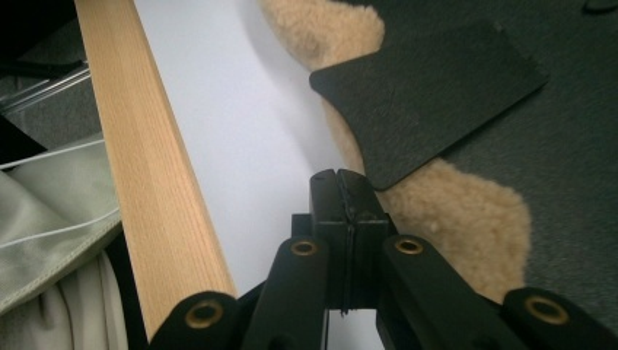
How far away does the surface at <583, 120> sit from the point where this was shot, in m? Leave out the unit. 0.100
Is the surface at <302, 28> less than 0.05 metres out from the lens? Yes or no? No.
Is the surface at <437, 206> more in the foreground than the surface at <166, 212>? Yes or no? Yes.
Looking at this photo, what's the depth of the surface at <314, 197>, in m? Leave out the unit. 0.088
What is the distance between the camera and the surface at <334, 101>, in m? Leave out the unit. 0.111
